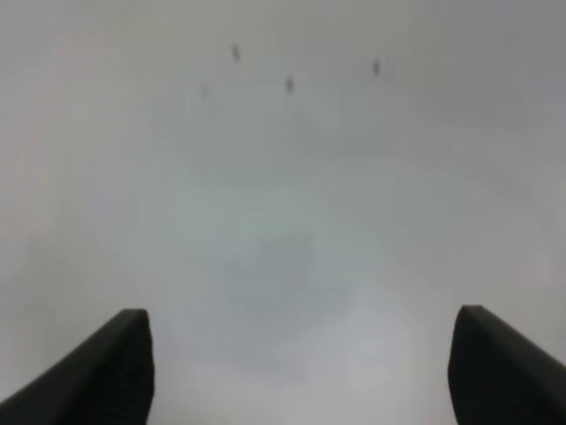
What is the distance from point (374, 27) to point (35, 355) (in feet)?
0.640

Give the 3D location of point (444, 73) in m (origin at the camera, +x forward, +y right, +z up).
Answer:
(0.197, 0.057, 0.052)

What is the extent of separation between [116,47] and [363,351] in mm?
165

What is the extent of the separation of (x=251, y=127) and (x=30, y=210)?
9.1cm

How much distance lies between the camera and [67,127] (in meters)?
0.195

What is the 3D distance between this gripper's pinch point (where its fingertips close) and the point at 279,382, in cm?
13.8

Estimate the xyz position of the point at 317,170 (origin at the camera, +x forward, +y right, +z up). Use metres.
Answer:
(0.209, 0.011, 0.018)

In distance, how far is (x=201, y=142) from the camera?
0.201 metres

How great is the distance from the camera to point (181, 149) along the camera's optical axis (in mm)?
201

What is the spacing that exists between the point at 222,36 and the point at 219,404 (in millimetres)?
167

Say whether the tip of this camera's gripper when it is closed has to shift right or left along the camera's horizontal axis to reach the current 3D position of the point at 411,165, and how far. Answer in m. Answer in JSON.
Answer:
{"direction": "right", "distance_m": 0.045}

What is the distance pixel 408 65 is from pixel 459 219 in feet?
0.223

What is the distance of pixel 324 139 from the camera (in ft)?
0.668

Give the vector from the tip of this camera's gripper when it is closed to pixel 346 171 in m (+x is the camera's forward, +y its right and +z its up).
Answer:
(0.086, 0.019, 0.048)

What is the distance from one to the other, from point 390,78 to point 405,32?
1.6 centimetres

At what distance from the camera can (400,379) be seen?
0.839 feet

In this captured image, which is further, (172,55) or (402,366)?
(402,366)

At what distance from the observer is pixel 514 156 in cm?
21.2

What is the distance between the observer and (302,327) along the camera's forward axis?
240 mm

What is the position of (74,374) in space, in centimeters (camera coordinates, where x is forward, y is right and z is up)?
(9.1, -3.6, -2.7)

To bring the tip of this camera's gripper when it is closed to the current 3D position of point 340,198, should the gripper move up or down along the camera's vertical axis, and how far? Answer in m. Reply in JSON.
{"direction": "up", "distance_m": 0.037}

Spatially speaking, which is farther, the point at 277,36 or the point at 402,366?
the point at 402,366

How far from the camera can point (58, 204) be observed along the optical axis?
0.678ft

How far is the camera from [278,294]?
232 millimetres
